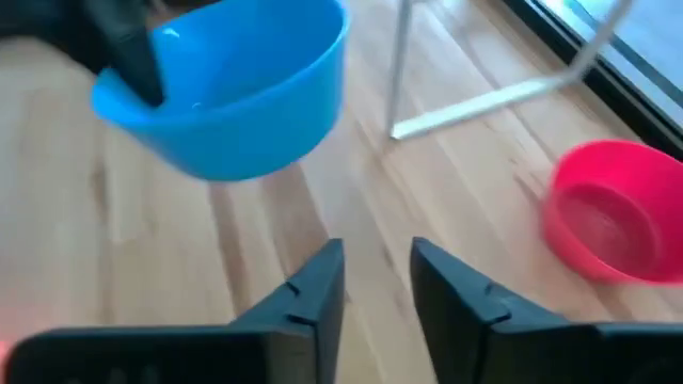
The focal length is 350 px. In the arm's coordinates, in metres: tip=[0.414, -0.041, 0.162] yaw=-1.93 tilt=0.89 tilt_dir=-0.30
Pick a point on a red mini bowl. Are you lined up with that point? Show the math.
Red mini bowl: pixel (613, 204)
Going straight down, the gripper lands at: (378, 334)
Offset right in the image: about 0.207 m
Offset up in the image: about 0.104 m
Image right, in the arm's axes = (cos(yaw), sin(yaw)) = (cos(-1.93), sin(-1.93)) = (-0.352, -0.936)
Image up, in the arm's axes = (-sin(yaw), cos(yaw)) = (0.936, -0.352)
Move = offset right * image right + offset up * image up = 0.207 * (-0.352, -0.936) + 0.104 * (0.936, -0.352) = (0.024, -0.230) m
Goal = tip + move = (0.414, -0.041) + (0.024, -0.230) = (0.438, -0.271) m
Distance to move = sqrt(0.024^2 + (-0.230)^2) = 0.231 m
Lined up (within 0.02 m)? 0.231 >= 0.02, so no
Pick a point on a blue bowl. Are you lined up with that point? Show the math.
Blue bowl: pixel (250, 52)
Going straight down, the gripper lands at: (378, 334)
Offset right in the image: about -0.069 m
Offset up in the image: about 0.131 m
Image right, in the arm's axes = (cos(yaw), sin(yaw)) = (cos(-1.93), sin(-1.93)) = (-0.352, -0.936)
Image up, in the arm's axes = (-sin(yaw), cos(yaw)) = (0.936, -0.352)
Move = offset right * image right + offset up * image up = -0.069 * (-0.352, -0.936) + 0.131 * (0.936, -0.352) = (0.147, 0.018) m
Goal = tip + move = (0.414, -0.041) + (0.147, 0.018) = (0.561, -0.023) m
Distance to move = sqrt(0.147^2 + 0.018^2) = 0.148 m
Lined up (within 0.02 m)? 0.148 >= 0.02, so no
